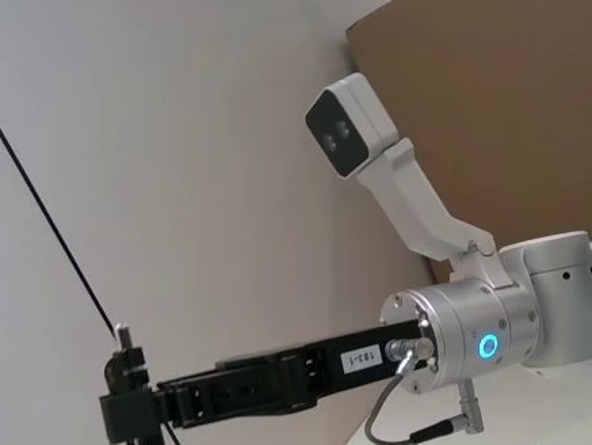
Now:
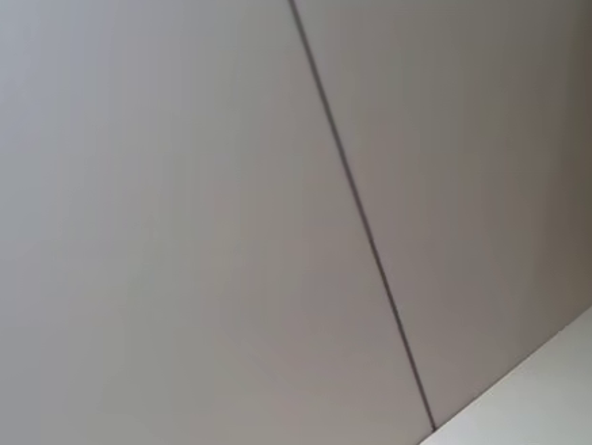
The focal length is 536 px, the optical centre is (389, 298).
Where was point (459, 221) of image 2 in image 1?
[241, 332]
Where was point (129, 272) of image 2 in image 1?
out of view
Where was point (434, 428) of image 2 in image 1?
out of view
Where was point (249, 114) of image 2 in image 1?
out of view
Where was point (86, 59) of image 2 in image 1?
out of view
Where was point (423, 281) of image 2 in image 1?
hidden
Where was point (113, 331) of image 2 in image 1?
out of view
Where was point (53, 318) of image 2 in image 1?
out of view
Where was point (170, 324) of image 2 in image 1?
out of view
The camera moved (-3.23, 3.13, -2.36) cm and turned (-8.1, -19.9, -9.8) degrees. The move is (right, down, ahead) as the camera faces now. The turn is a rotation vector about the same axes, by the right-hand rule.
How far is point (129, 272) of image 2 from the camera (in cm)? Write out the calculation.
In image 1: out of view, so can't triangulate
Depth by eye ≈ 39.5 cm
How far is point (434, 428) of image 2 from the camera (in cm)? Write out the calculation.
In image 1: out of view, so can't triangulate
Depth by eye ≈ 59.5 cm
